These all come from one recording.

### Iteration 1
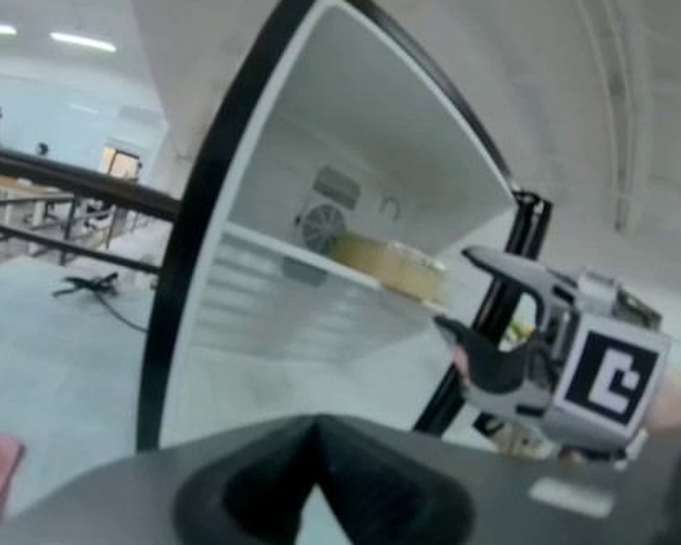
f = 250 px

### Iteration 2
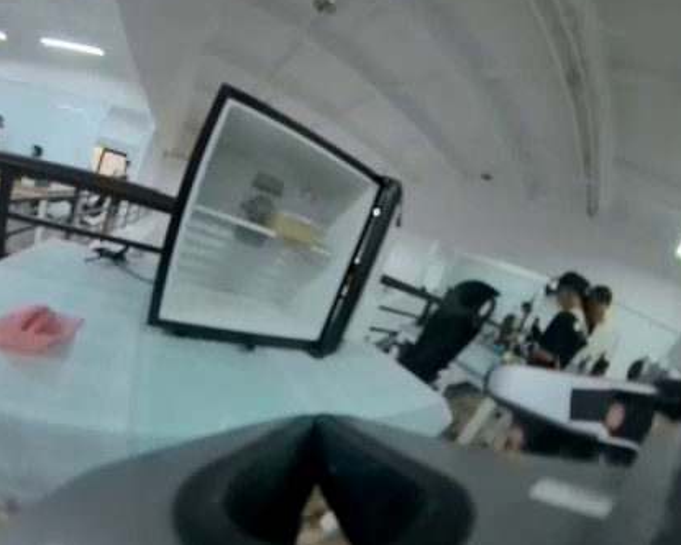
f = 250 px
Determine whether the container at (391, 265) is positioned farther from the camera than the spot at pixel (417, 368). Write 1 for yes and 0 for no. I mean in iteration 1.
0
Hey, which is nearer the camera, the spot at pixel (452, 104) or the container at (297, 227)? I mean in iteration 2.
container at (297, 227)
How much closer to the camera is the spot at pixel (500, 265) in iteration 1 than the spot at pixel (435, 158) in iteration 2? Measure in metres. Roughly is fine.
3.85
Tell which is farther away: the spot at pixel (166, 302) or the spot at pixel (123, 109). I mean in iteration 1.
spot at pixel (123, 109)
